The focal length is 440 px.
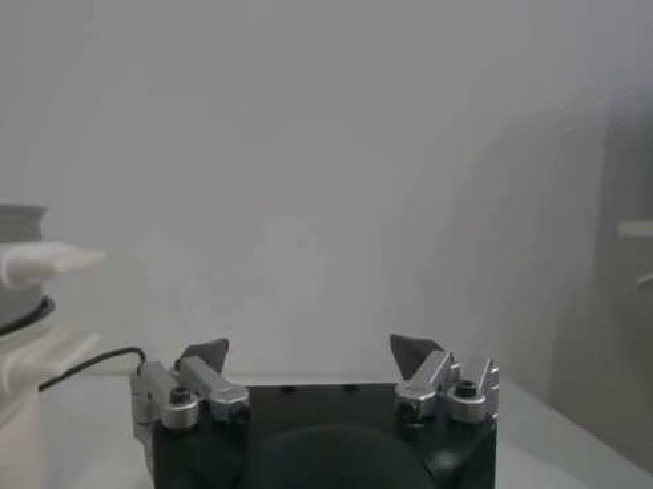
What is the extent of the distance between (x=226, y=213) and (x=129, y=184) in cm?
13.0

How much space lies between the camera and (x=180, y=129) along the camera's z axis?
559 millimetres

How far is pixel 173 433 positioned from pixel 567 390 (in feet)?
2.243

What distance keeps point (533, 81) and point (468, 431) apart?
61.3cm

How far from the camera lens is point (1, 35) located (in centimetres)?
50.5

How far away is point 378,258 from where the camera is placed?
614mm

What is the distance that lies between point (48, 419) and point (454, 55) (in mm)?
666

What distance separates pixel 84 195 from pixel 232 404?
1.662 feet

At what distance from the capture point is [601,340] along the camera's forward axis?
26.20 inches

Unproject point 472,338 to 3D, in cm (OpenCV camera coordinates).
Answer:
(20.9, 13.5, 64.1)

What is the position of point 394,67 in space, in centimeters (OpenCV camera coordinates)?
(9.0, -23.8, 59.7)

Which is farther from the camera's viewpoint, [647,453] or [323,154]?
[647,453]

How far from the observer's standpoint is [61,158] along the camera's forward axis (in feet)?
1.761

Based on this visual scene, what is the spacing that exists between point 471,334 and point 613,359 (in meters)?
0.224

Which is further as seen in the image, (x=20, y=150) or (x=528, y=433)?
(x=20, y=150)

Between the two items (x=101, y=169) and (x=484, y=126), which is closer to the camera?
(x=101, y=169)

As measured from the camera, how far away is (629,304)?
26.27 inches

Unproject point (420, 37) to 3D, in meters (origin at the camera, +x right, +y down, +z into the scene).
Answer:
(0.126, -0.278, 0.600)

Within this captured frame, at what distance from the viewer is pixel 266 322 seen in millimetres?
597

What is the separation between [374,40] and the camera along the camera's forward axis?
1.936 ft

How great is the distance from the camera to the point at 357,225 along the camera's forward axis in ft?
1.988

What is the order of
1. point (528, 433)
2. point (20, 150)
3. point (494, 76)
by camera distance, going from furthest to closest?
1. point (494, 76)
2. point (20, 150)
3. point (528, 433)

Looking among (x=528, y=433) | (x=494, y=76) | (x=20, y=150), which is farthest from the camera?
(x=494, y=76)
